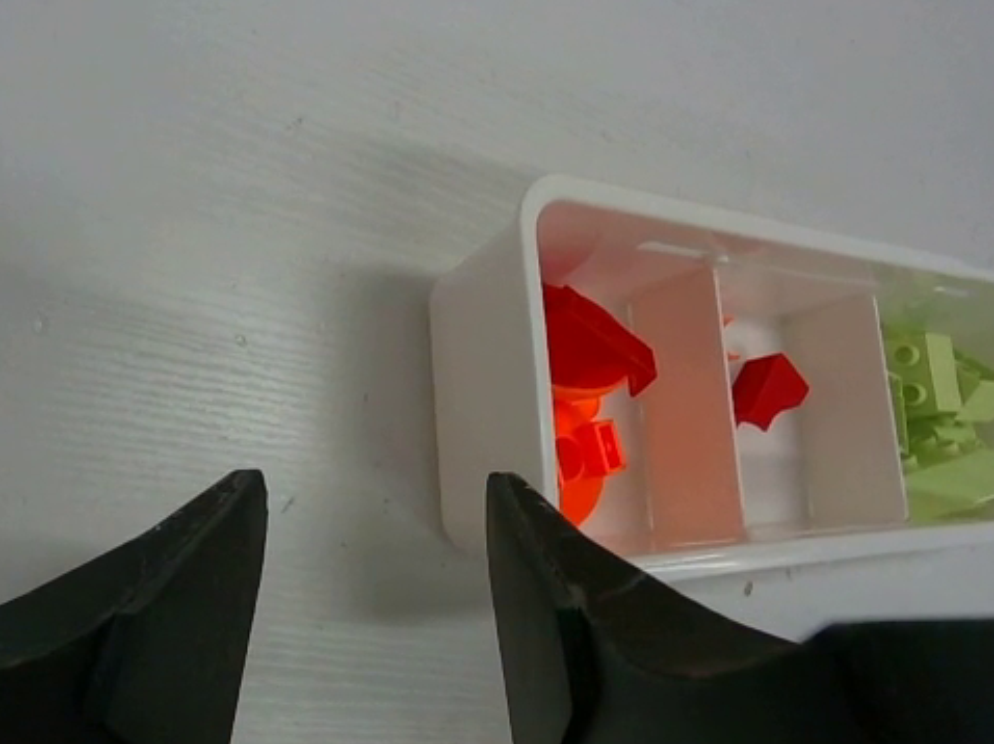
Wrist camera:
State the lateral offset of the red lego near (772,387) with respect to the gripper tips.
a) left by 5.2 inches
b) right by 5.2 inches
b
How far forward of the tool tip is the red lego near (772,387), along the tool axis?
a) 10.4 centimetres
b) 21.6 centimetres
a
